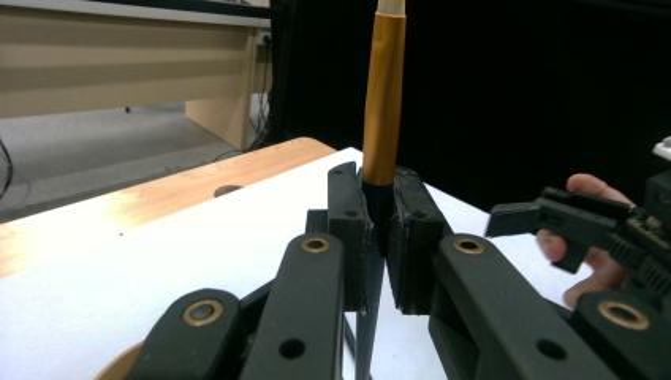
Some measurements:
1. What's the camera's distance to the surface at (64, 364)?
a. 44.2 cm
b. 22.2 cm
b.
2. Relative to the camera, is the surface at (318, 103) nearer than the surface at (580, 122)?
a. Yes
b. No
b.
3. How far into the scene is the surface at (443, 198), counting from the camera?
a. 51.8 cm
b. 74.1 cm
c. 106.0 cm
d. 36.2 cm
a.
